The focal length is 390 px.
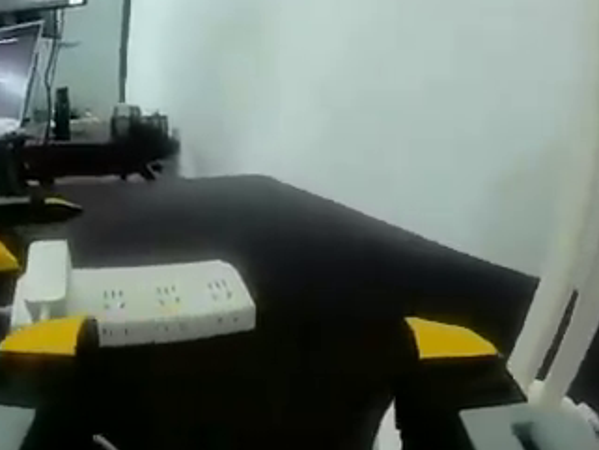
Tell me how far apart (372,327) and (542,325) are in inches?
7.48

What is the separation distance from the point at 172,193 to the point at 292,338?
502 mm

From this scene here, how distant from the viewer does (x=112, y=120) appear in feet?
4.726

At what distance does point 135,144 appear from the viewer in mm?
1461

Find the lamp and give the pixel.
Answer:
(590, 122)

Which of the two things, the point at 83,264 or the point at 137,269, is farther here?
the point at 83,264

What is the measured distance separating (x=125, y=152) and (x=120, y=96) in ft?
4.577

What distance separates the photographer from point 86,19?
2.279 meters

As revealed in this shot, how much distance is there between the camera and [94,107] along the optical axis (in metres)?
2.501

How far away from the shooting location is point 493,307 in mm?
380

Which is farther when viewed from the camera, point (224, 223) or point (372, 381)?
point (224, 223)

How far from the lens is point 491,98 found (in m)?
0.465

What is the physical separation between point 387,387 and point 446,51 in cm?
45.8

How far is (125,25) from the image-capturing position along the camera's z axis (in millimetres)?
2388

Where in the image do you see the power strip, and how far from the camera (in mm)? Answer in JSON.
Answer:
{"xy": [155, 301], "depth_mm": 301}

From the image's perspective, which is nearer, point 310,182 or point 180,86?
point 310,182

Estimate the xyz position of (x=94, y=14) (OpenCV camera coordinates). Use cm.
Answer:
(-148.8, -149.6, 228.5)

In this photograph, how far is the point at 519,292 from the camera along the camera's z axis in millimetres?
409

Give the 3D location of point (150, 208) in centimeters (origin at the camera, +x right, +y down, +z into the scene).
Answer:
(-25.2, -2.3, 63.8)
